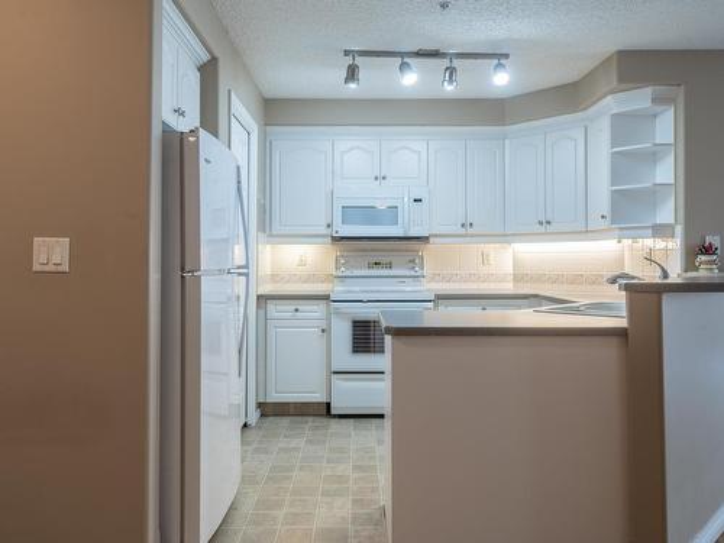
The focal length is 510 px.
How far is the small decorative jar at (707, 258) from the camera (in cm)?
316.6
